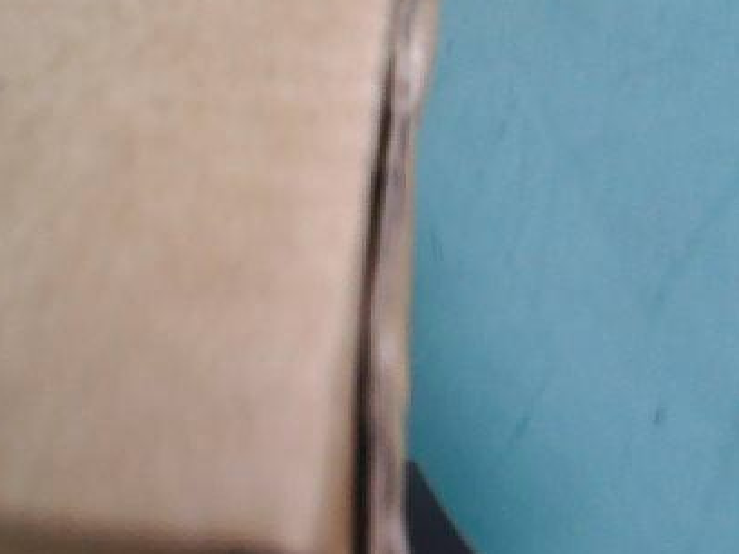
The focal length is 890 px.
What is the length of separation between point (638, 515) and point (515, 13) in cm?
13.7

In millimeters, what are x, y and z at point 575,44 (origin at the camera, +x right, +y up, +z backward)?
(55, 63, -245)

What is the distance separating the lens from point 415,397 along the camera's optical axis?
238 mm

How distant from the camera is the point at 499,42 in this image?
24.6 cm

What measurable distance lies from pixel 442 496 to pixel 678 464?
0.061m

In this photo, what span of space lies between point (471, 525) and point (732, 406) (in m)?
0.074

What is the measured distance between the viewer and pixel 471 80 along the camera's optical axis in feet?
0.804

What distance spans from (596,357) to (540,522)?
0.045m

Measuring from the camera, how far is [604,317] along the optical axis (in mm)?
238

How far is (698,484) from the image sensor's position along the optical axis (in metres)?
0.233

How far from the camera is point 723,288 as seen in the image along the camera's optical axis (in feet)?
0.780

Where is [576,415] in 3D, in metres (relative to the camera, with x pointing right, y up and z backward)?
(0.054, -0.036, -0.236)

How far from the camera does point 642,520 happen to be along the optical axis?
233 mm

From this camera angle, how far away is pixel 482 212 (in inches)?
9.52

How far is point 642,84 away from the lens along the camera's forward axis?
0.798 ft

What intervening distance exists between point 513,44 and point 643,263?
0.068m

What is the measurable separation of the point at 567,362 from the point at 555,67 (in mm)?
79

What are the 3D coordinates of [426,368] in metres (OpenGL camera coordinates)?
(0.015, -0.024, -0.238)
